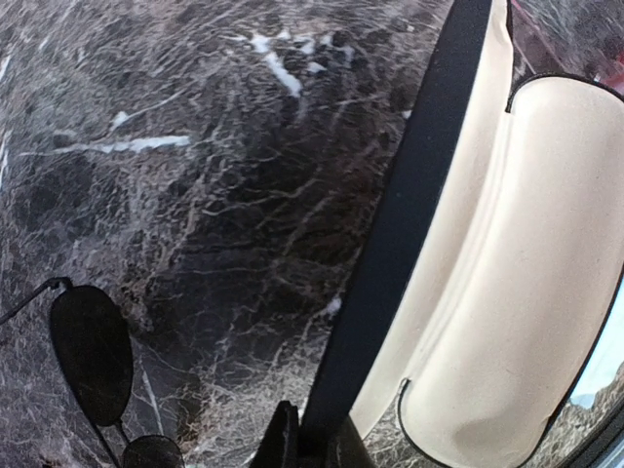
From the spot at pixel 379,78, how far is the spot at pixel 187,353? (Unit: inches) 6.3
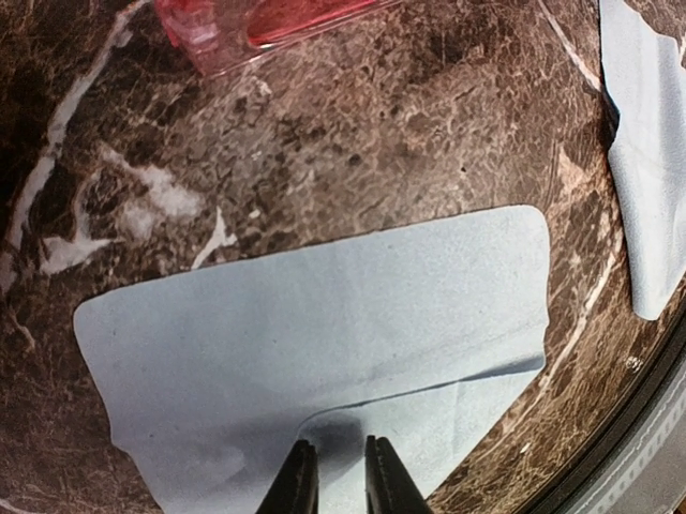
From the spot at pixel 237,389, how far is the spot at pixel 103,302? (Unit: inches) 1.5
